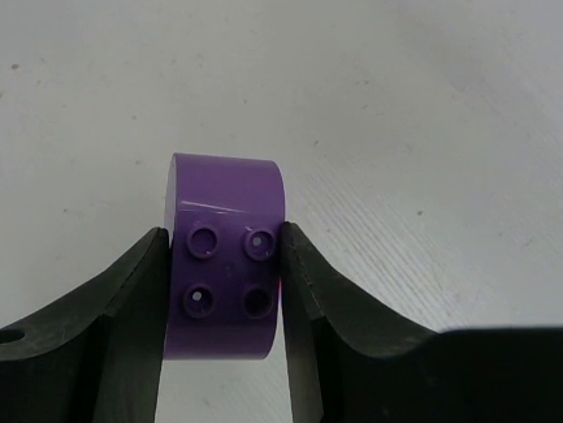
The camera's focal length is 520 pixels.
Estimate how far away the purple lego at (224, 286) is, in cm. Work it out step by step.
Actual span: about 5.8 cm
Endpoints: (224, 158), (224, 357)
Span in pixels = 357 - 158 = 199 px
Depth = focal length * actual span / span in pixels = 520 * 5.8 / 199 = 15.2 cm
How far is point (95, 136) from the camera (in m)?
0.385
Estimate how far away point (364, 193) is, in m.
0.362
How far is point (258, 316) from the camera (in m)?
0.143
